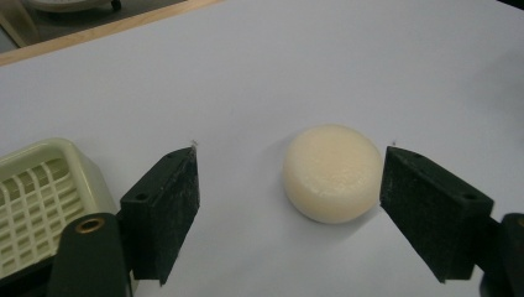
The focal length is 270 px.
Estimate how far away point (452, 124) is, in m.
0.232
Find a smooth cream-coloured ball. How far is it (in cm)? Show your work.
Pixel: (334, 160)
Opposite edges: (333, 125), (333, 223)
Apparent size = 223 - 125 = 98 px
Physical size ≈ 6.4 cm
Distance = focal length × physical size / apparent size = 270 × 6.4 / 98 = 17.6 cm
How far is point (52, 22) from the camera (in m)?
1.369
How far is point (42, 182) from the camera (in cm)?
18.5
